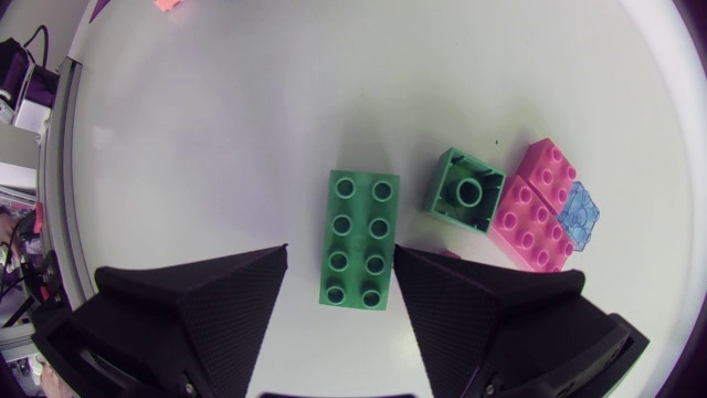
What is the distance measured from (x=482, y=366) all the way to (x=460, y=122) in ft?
0.399

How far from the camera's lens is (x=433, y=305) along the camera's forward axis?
7.3 centimetres

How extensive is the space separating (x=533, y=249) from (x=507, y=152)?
0.058 meters

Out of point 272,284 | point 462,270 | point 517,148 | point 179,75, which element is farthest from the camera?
point 179,75

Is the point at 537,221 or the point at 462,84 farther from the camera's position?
the point at 462,84

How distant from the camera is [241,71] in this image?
142mm

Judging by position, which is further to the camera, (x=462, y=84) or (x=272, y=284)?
(x=462, y=84)

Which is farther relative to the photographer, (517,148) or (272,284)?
(517,148)

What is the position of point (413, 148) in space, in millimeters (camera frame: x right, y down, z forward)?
(37, -20, 129)

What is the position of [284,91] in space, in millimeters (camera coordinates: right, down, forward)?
(-35, -56, 138)

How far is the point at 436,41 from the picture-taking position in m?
0.134

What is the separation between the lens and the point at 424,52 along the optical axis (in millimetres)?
134

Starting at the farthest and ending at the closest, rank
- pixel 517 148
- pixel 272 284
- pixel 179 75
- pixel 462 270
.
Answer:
pixel 179 75, pixel 517 148, pixel 272 284, pixel 462 270

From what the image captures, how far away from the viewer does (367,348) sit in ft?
0.399

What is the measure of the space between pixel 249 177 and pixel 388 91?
0.092 metres

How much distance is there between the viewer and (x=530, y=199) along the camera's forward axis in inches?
3.92

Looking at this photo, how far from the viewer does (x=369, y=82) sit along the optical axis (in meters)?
0.135

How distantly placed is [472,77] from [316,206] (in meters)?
0.121

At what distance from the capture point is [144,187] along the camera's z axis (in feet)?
0.466

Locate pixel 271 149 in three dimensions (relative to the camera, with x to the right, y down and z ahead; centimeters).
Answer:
(-4.1, -2.0, 13.6)

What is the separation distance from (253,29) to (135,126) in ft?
0.404

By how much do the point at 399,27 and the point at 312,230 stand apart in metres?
0.137

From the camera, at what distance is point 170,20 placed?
0.517 feet
